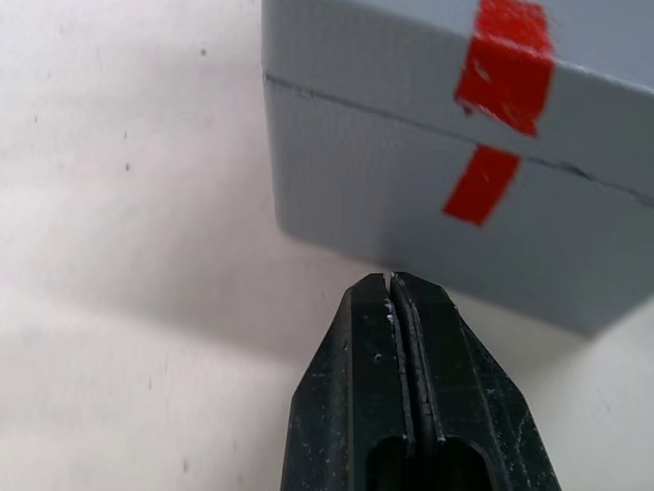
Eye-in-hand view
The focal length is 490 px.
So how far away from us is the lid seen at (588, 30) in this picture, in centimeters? about 6.1 centimeters
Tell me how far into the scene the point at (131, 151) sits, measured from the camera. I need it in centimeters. about 11.7 centimeters
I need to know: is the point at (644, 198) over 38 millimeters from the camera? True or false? true
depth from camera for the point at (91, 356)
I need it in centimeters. about 9.2 centimeters
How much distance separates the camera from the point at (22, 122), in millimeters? about 121 millimeters
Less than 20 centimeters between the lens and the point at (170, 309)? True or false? true
